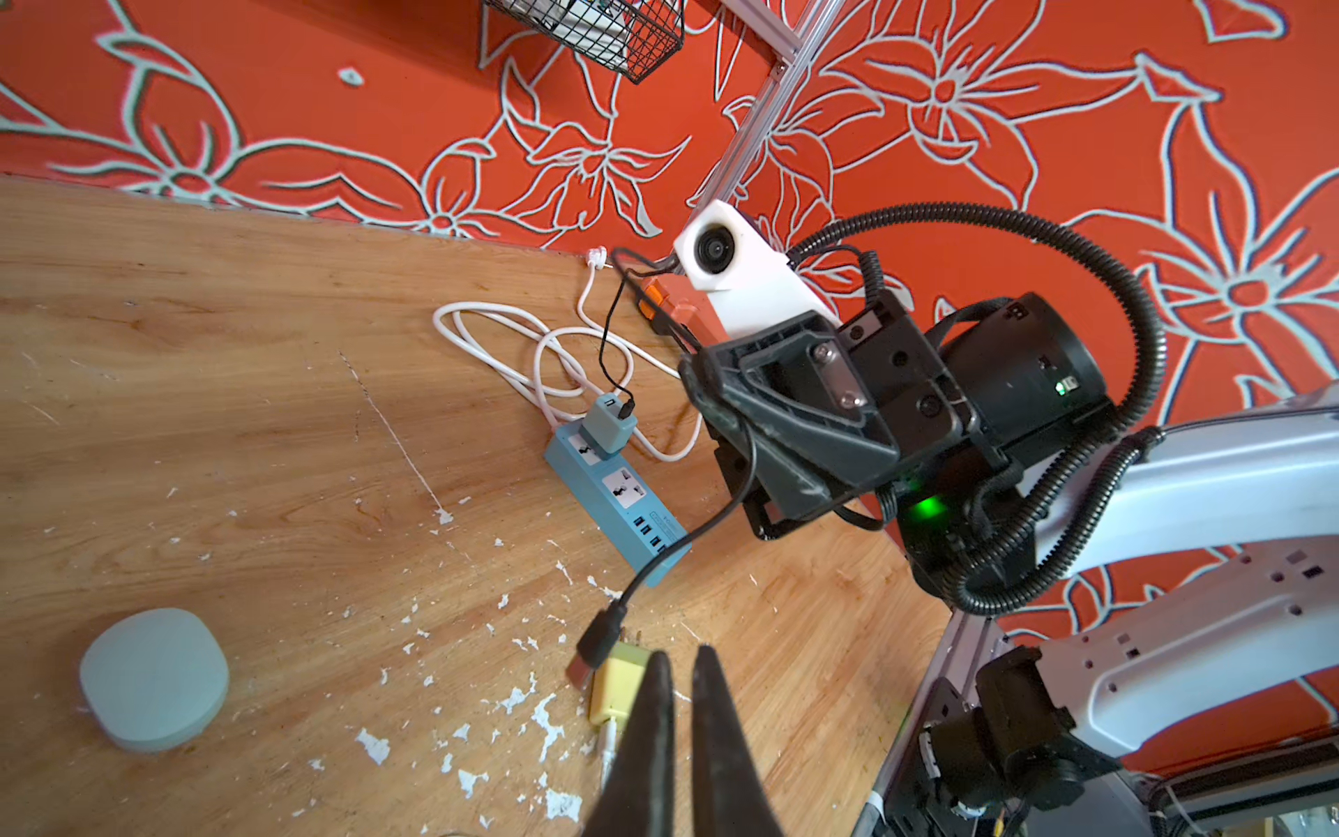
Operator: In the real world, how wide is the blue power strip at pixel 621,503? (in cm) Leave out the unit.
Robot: 5.5
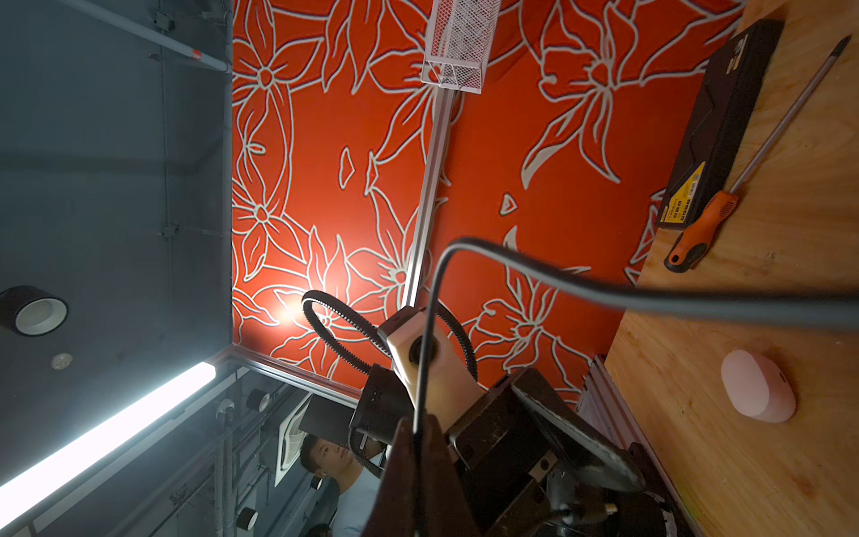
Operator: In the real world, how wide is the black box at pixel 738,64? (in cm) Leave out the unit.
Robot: 7.8
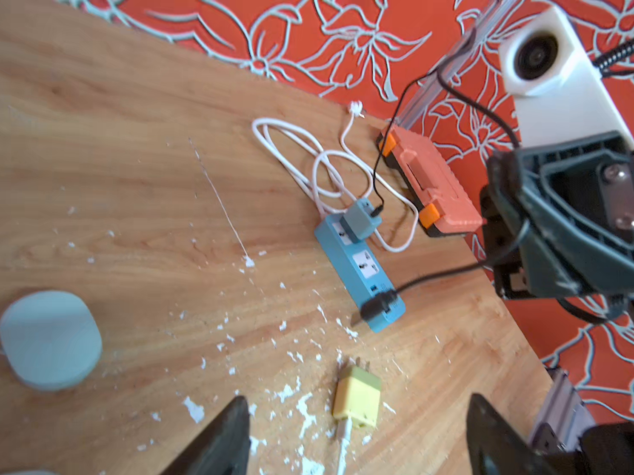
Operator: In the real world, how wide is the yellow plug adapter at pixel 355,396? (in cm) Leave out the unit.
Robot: 4.5
